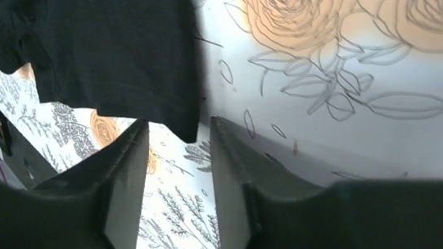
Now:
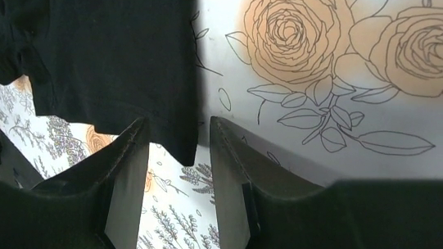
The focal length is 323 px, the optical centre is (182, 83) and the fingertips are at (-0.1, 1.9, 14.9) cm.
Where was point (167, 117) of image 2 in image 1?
[168, 95]
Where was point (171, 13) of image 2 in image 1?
out of view
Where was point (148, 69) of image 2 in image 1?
[146, 45]
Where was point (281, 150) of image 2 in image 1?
[286, 122]
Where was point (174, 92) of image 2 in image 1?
[173, 68]
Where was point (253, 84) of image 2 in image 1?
[254, 53]
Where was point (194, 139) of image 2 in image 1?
[196, 116]
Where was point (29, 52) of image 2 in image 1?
[30, 38]
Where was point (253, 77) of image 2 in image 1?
[254, 46]
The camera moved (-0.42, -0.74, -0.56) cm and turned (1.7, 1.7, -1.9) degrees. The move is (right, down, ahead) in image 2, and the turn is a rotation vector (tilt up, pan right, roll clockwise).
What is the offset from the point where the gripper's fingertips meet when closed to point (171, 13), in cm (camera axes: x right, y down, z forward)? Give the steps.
In image 1: out of view, so can't triangulate
Estimated depth ≈ 14.6 cm
Right of the camera = (x - centre x) * depth / focal length = (171 - 182) * 14.6 / 323 = -0.5 cm
Down from the camera = (y - centre y) * depth / focal length = (13 - 83) * 14.6 / 323 = -3.2 cm
Offset = (right, down, depth) - fingertips = (-0.5, -3.2, 14.6) - (-0.1, 1.9, 14.9) = (-0.4, -5.1, -0.3) cm
Between the fingers? no
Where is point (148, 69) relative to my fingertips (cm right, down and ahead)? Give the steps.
In image 1: (146, 45)
Lens distortion: small
Corrected for the turn = (146, 45) rotated by (-1.7, -1.7, 1.9) degrees = (138, 53)
Disparity in y = 53 - 69 = -16 px
Pixels from centre = 53 - 83 = -30 px
Depth = (focal length * move down - pixels from centre * move ahead) / disparity = (323 * (-0.74) - (-30) * (-0.56)) / (-16) = (-239.02 - 16.8) / (-16) = -255.82 / (-16) = 16.0 cm
Right of the camera = (x - centre x) * depth / focal length = (148 - 182) * 16.0 / 323 = -1.7 cm
Down from the camera = (y - centre y) * depth / focal length = (69 - 83) * 16.0 / 323 = -0.7 cm
Offset = (right, down, depth) - fingertips = (-1.7, -0.7, 16.0) - (-0.1, 1.9, 14.9) = (-1.6, -2.6, 1.1) cm
Between the fingers? no
